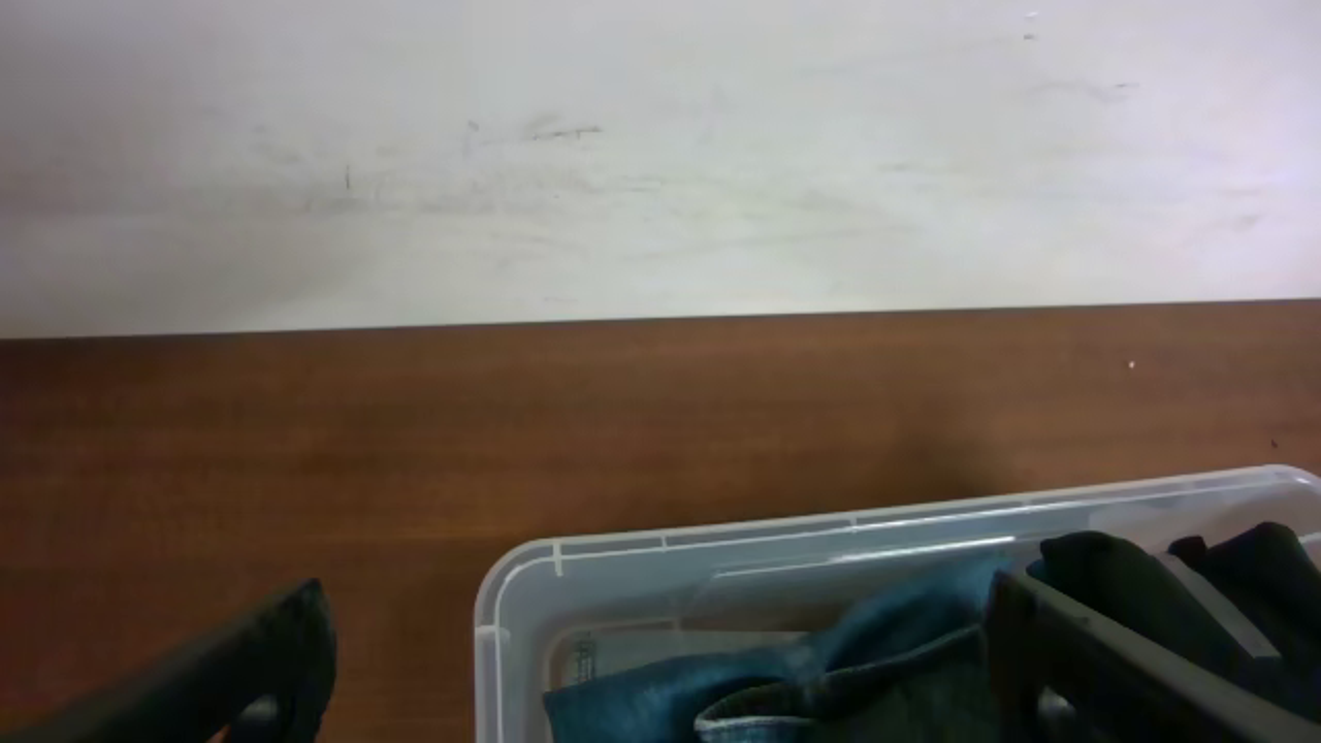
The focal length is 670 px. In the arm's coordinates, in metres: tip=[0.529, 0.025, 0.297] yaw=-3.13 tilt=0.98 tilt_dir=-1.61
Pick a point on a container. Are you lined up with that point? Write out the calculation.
Container: pixel (746, 574)
Going straight down, the gripper lands at: (619, 704)
Gap right in the picture ≈ 0.055 m
Gap up in the picture ≈ 0.053 m
Picture right, in the arm's axes = (cos(yaw), sin(yaw)) = (cos(-3.13), sin(-3.13)) = (-1.000, -0.012)
Picture up, in the arm's axes = (-sin(yaw), cos(yaw)) = (0.012, -1.000)
Move = gap right × picture right + gap up × picture up = 0.055 × (-1.000, -0.012) + 0.053 × (0.012, -1.000) = (-0.054, -0.054) m
Goal = tip + move = (0.529, 0.025) + (-0.054, -0.054) = (0.475, -0.029) m
Distance to move = √((-0.054)² + (-0.054)²) = 0.076 m
Lined up (within 0.02 m)? 0.076 ≥ 0.02, so no
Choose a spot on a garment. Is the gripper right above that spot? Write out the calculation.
Garment: pixel (892, 661)
Going straight down, the gripper lands at: (619, 704)
Gap right in the picture ≈ 0.115 m
Gap up in the picture ≈ 0.018 m
Picture right, in the arm's axes = (cos(yaw), sin(yaw)) = (cos(-3.13), sin(-3.13)) = (-1.000, -0.012)
Picture up, in the arm's axes = (-sin(yaw), cos(yaw)) = (0.012, -1.000)
Move = gap right × picture right + gap up × picture up = 0.115 × (-1.000, -0.012) + 0.018 × (0.012, -1.000) = (-0.115, -0.019) m
Goal = tip + move = (0.529, 0.025) + (-0.115, -0.019) = (0.414, 0.006) m
Distance to move = √((-0.115)² + (-0.019)²) = 0.117 m
Lined up (within 0.02 m)? 0.117 ≥ 0.02, so no
